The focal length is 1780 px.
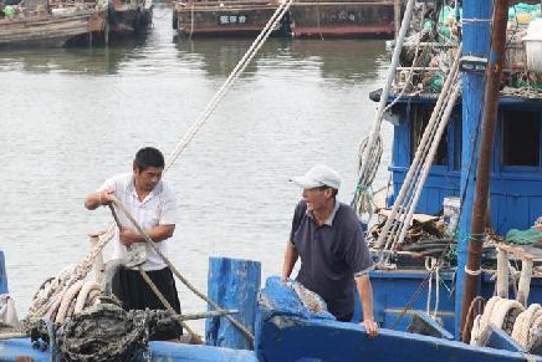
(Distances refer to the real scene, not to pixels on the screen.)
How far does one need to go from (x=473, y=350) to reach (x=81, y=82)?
1623 inches

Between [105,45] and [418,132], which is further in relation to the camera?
[105,45]

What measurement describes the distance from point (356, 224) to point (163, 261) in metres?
1.26

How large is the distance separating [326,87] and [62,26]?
572 inches

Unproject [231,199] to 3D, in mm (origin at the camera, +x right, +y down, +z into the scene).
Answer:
(-679, 323, 30890)

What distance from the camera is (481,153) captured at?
38.5 ft

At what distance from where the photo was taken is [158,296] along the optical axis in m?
10.3

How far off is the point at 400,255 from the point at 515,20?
7.22ft

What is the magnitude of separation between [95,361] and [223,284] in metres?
2.59

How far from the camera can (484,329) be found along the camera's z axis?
10622 millimetres

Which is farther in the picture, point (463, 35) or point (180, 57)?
point (180, 57)

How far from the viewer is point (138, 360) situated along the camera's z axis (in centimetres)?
928

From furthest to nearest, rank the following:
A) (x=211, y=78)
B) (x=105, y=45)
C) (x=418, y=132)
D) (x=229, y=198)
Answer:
(x=105, y=45) > (x=211, y=78) > (x=229, y=198) > (x=418, y=132)

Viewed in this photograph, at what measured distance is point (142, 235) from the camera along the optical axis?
1053cm

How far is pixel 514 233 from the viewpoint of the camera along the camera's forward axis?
1321 cm

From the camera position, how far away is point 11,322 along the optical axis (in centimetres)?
1025

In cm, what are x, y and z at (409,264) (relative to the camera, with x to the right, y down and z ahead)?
(103, 62, 1331)

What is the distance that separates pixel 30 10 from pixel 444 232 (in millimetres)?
48217

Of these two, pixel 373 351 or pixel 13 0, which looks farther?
pixel 13 0

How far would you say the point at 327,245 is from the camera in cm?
1039

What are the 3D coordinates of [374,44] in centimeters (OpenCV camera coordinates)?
(342, -451, 5869)

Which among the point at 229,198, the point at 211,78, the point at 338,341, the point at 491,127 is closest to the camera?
the point at 338,341

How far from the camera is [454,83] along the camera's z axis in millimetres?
13420
